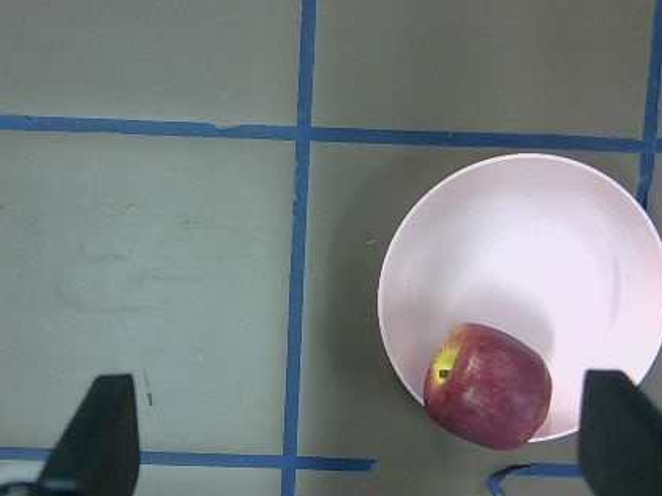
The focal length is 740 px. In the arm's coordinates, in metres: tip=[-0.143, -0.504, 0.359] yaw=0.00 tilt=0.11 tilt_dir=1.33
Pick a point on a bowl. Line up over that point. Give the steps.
Bowl: at (531, 247)
Spot straight below the gripper: (319, 219)
Gap right in the picture ≈ 0.148 m
Gap up in the picture ≈ -0.021 m
Picture right, in the arm's axes = (cos(yaw), sin(yaw)) = (cos(0.00), sin(0.00)) = (1.000, 0.000)
Picture up, in the arm's axes = (-sin(yaw), cos(yaw)) = (0.000, 1.000)
Move = gap right * picture right + gap up * picture up = 0.148 * (1.000, 0.000) + (-0.021) * (0.000, 1.000) = (0.148, -0.021) m
Target = tip + move = (-0.143, -0.504) + (0.148, -0.021) = (0.005, -0.525) m
Length of the move = sqrt(0.148^2 + (-0.021)^2) = 0.149 m
Lined up before the move (within 0.02 m)? 0.149 >= 0.02, so no
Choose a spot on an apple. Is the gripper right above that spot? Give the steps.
Apple: at (485, 381)
Spot straight below the gripper: (319, 219)
Gap right in the picture ≈ 0.100 m
Gap up in the picture ≈ -0.094 m
Picture right, in the arm's axes = (cos(yaw), sin(yaw)) = (cos(0.00), sin(0.00)) = (1.000, 0.000)
Picture up, in the arm's axes = (-sin(yaw), cos(yaw)) = (0.000, 1.000)
Move = gap right * picture right + gap up * picture up = 0.100 * (1.000, 0.000) + (-0.094) * (0.000, 1.000) = (0.100, -0.094) m
Target = tip + move = (-0.143, -0.504) + (0.100, -0.094) = (-0.043, -0.598) m
Length of the move = sqrt(0.100^2 + (-0.094)^2) = 0.137 m
Lined up (within 0.02 m)? 0.137 >= 0.02, so no
